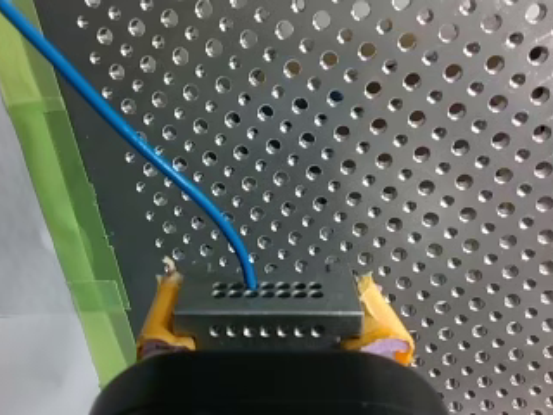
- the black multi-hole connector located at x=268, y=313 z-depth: 11.2 centimetres
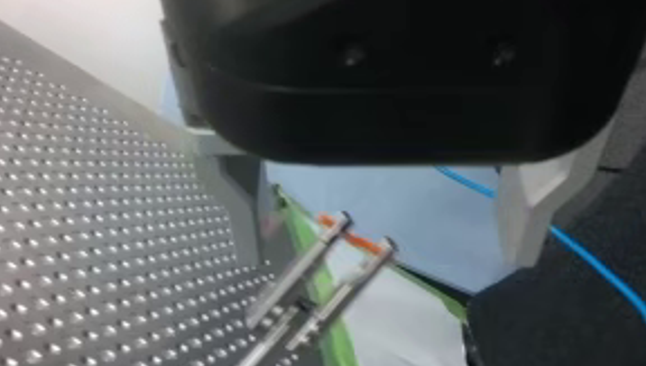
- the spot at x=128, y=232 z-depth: 48.7 centimetres
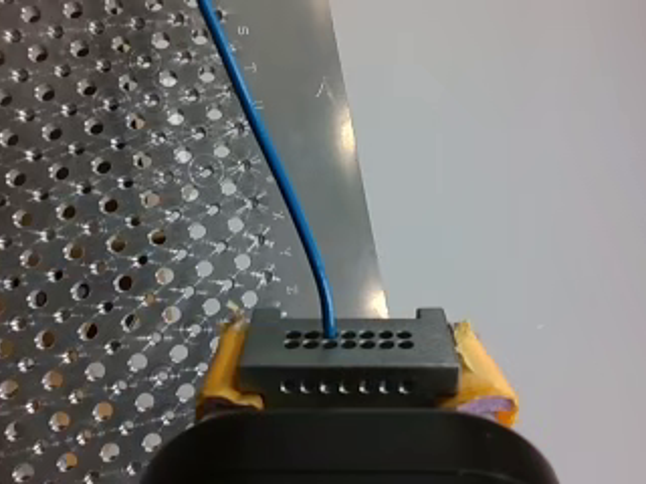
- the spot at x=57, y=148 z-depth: 30.6 centimetres
